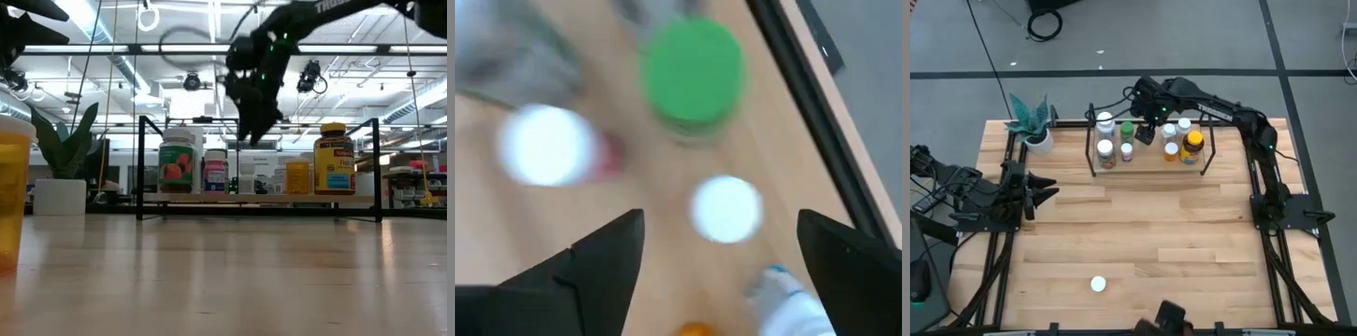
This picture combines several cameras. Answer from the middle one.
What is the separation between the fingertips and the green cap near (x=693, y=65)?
About 6.2 centimeters straight-line.
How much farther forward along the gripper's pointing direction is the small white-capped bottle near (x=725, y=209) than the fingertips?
Still 3.8 centimeters.
